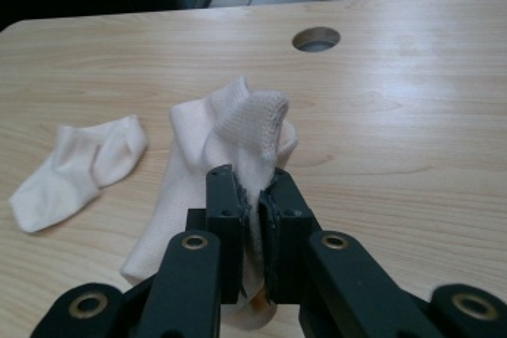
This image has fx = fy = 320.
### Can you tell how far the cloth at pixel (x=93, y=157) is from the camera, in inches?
12 in

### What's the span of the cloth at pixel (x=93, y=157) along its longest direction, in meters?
0.13 m

